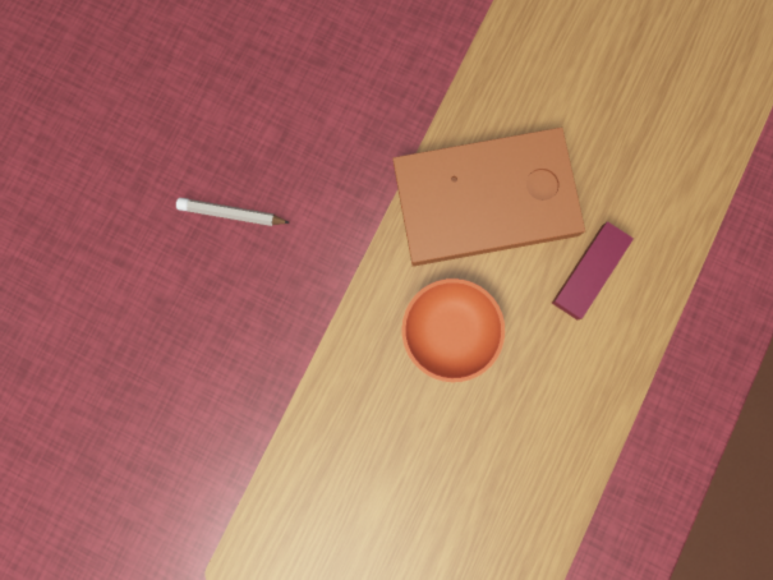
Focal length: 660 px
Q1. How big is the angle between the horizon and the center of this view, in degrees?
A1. Approximately 83 degrees

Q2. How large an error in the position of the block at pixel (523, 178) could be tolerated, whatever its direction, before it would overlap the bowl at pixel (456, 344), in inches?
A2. Approximately 0.7 inches

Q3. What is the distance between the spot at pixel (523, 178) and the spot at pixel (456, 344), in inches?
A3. Approximately 5.7 inches

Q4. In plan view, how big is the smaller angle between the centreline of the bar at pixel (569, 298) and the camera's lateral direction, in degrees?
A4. Approximately 56 degrees

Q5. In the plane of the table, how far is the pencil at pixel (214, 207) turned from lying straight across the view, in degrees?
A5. Approximately 10 degrees

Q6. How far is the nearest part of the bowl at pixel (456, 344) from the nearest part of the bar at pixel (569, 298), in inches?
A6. Approximately 1.8 inches

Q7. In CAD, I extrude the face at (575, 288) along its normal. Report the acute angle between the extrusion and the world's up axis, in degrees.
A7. Approximately 1 degree

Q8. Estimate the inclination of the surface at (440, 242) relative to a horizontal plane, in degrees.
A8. Approximately 0 degrees

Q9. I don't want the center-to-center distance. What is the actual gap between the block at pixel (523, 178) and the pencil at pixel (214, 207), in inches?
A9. Approximately 3.7 inches

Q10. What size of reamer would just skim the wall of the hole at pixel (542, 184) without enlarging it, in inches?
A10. Approximately 1.0 inches

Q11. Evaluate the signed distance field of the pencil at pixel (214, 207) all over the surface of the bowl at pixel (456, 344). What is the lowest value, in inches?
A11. Approximately 4.8 inches

